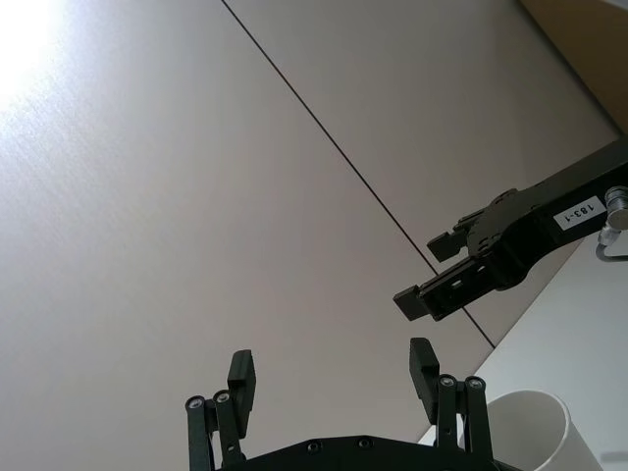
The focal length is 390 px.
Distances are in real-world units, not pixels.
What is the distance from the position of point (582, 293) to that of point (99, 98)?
0.753 m

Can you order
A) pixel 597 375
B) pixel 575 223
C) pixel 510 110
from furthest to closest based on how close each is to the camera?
1. pixel 510 110
2. pixel 597 375
3. pixel 575 223

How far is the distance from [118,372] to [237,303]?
0.158 m

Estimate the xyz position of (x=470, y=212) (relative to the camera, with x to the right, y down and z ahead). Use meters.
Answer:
(0.263, -0.030, 0.656)

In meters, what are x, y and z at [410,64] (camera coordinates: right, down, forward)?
(0.175, -0.304, 0.707)

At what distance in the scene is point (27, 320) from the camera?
438 mm

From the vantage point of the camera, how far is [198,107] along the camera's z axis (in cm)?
57.0

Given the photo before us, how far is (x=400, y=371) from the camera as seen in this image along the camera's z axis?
1.796 ft

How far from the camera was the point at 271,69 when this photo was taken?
0.622m

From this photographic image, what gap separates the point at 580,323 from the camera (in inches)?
20.18

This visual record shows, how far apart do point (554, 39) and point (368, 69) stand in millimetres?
470

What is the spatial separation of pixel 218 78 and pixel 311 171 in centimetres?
20.2

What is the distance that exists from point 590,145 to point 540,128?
5.03 inches

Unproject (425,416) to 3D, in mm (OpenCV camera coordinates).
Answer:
(154, 262, 538)

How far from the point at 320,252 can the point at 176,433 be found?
289mm

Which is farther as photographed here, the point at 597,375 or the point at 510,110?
the point at 510,110

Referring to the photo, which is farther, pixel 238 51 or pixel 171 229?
pixel 238 51

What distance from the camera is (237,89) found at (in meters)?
0.596

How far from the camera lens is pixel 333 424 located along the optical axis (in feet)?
1.645

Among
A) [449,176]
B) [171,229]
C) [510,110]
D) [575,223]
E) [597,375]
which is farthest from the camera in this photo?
[510,110]

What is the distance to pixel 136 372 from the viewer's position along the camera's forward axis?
0.455 meters

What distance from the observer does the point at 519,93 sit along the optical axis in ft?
2.528

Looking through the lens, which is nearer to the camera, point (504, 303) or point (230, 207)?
point (230, 207)
